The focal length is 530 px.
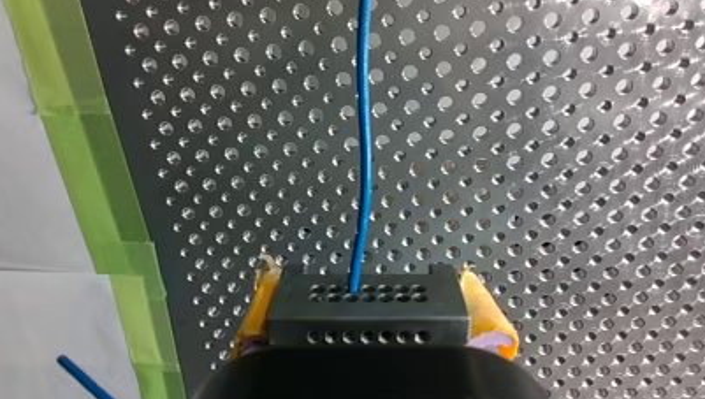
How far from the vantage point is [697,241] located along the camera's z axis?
1.084 ft

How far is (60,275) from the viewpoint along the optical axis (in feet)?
1.327

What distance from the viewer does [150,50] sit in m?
0.332

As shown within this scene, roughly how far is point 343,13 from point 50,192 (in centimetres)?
24.2

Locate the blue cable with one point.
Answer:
[363, 141]

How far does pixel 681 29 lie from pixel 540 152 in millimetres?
96

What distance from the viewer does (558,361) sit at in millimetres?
378

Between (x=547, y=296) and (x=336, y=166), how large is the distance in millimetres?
169

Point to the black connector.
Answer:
(368, 310)

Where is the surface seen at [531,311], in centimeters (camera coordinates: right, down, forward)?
(12.5, 7.9, 36.7)

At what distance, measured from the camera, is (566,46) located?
0.982ft

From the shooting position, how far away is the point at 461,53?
12.16 inches

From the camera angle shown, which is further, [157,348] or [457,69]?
[157,348]

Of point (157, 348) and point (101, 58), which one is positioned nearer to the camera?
point (101, 58)

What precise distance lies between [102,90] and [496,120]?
0.249 meters

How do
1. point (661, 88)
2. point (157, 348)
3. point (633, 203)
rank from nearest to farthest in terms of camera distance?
point (661, 88), point (633, 203), point (157, 348)

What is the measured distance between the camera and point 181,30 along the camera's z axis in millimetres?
325

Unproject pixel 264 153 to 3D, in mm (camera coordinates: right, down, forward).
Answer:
(-58, -30, 349)

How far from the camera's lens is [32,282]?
41.1 cm
